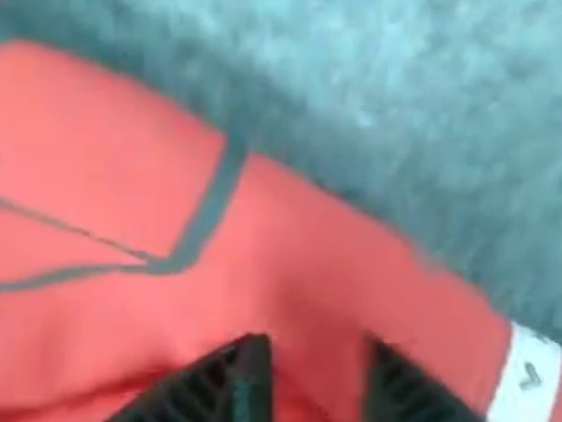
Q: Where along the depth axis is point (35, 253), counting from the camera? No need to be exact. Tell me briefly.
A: About 0.14 m.
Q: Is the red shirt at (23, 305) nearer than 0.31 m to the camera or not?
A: Yes.
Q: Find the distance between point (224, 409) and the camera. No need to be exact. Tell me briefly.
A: Maybe 0.11 m.
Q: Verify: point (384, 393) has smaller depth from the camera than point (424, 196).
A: Yes.
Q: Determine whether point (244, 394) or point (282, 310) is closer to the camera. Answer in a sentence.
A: Point (244, 394) is nearer.
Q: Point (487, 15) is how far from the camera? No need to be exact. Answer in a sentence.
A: I'd say 0.13 m.
